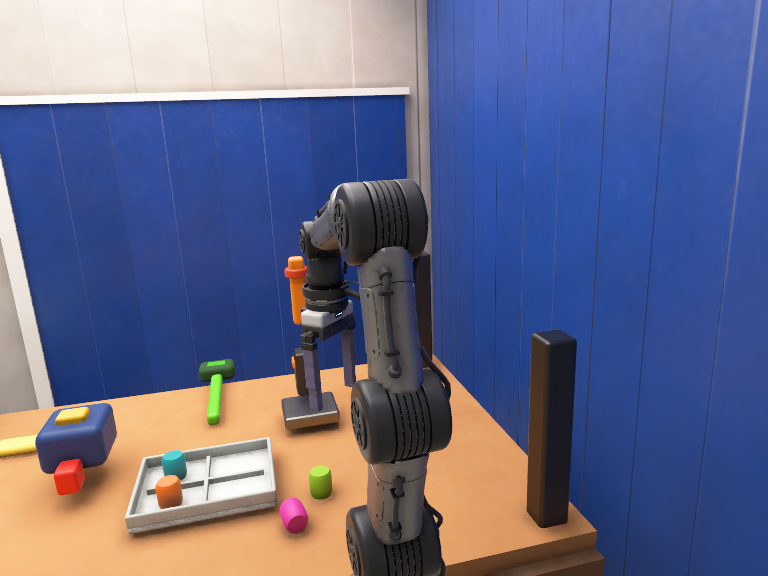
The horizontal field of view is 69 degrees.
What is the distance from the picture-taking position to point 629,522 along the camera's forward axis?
1.426m

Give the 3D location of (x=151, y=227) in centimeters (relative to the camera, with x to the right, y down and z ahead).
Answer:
(-98.6, -25.7, 235.6)

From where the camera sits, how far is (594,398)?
4.986 ft

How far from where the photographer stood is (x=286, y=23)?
2.337 meters

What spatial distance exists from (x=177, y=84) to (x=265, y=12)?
0.472 meters

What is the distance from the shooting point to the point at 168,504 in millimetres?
1010

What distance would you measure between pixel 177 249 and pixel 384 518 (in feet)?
6.839

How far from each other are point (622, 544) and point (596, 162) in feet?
3.280

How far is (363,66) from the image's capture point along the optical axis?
96.68 inches

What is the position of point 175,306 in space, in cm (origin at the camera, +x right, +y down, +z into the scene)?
(-92.3, 8.2, 246.0)

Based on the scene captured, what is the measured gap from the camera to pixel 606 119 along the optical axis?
1.348 m

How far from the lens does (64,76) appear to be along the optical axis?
7.178 feet

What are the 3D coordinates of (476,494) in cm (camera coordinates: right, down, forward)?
(17.5, 39.1, 105.1)

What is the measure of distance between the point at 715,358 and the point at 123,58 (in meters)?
2.295

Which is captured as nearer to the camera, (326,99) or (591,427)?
(591,427)

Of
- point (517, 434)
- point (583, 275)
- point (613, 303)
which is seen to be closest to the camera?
point (613, 303)

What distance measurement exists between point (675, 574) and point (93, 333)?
2279mm

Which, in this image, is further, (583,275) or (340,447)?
(583,275)

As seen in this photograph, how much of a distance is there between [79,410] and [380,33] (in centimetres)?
199.1

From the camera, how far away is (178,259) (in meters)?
2.414

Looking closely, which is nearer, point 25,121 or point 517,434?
point 517,434

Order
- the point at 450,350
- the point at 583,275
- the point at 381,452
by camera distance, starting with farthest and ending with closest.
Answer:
the point at 450,350 > the point at 583,275 > the point at 381,452

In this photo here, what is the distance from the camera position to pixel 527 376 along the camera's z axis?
6.207ft
